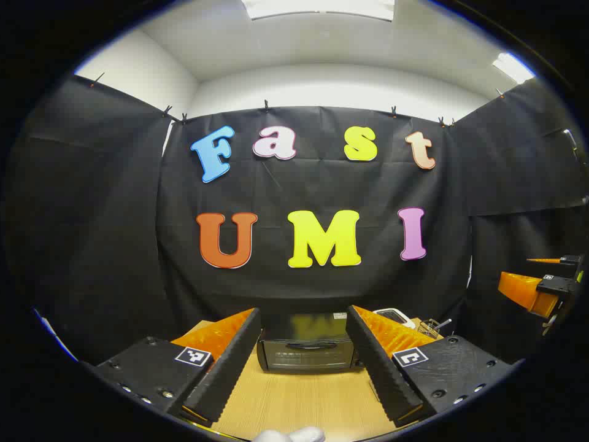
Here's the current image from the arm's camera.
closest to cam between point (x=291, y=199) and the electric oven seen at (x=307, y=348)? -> The electric oven seen at (x=307, y=348).
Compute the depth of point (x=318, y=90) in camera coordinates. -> 98.7 centimetres.
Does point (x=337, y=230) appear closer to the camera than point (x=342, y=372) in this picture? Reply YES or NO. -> NO.
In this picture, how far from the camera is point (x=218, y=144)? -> 93.5 centimetres.
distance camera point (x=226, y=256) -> 85.7 centimetres.
